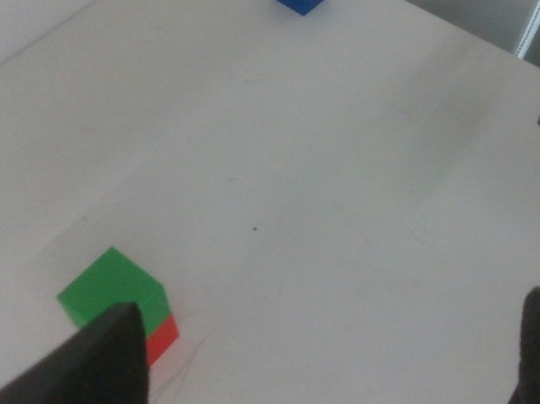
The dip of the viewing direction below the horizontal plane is 57°.
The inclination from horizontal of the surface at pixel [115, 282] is 5°.
